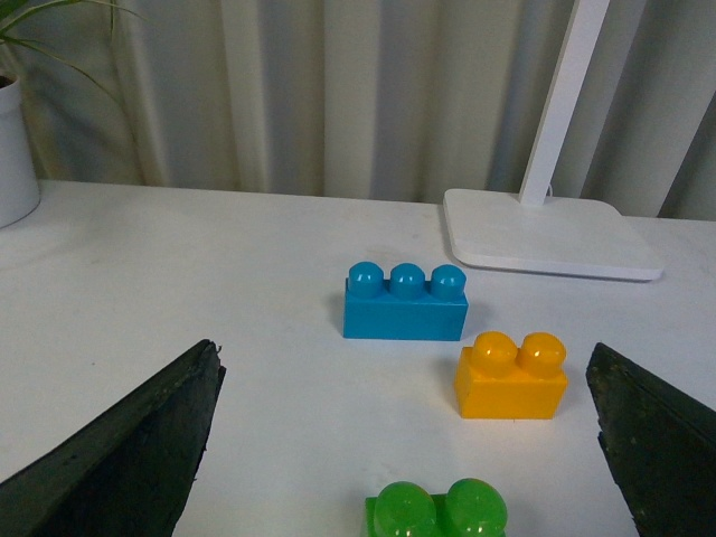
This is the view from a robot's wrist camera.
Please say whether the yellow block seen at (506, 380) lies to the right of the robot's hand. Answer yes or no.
Yes.

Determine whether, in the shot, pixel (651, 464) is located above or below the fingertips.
Below.

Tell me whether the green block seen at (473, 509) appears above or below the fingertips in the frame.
Below.

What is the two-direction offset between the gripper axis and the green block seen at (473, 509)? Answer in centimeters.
Right by 4.1 centimetres; down by 11.9 centimetres.

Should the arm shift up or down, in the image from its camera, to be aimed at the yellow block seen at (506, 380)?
Down.

